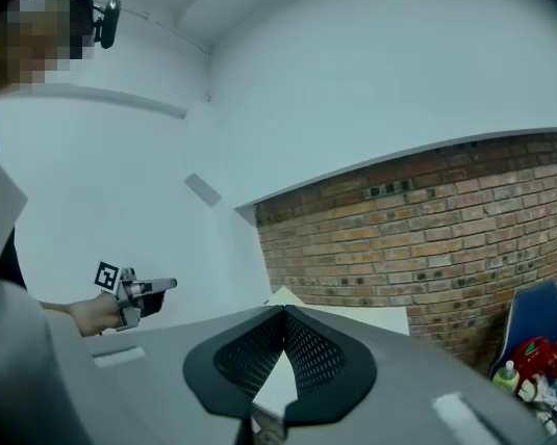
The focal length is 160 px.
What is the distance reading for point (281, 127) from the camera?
69.2cm

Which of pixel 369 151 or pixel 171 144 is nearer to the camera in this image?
pixel 369 151

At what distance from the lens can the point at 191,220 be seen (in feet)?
2.78

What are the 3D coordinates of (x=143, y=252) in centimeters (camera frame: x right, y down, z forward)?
(-66.6, 13.7, 63.2)

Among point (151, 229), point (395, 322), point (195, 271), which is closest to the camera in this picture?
point (395, 322)

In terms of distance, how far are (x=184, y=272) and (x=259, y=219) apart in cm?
54.9

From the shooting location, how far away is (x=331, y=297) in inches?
30.45

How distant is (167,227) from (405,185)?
3.815ft

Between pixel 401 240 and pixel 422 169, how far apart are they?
319 millimetres

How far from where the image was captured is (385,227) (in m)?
0.61

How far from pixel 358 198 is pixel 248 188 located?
0.57 metres

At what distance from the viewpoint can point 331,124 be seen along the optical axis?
0.56m

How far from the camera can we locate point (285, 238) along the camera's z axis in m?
0.92

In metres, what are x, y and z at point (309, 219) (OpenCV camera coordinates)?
(0.166, -0.015, 0.821)

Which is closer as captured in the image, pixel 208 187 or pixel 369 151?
pixel 369 151

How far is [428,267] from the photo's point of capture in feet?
1.63

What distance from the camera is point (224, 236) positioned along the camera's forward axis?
2.999ft

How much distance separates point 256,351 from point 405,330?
0.70m

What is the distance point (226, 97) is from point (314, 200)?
37.15 inches

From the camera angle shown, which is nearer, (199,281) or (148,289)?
(148,289)

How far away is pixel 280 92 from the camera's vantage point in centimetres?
67.4

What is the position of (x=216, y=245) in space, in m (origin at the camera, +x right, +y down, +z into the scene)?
(-0.385, 0.141, 0.926)

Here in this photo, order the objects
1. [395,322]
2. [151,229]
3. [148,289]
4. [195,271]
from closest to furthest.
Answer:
[148,289]
[395,322]
[151,229]
[195,271]
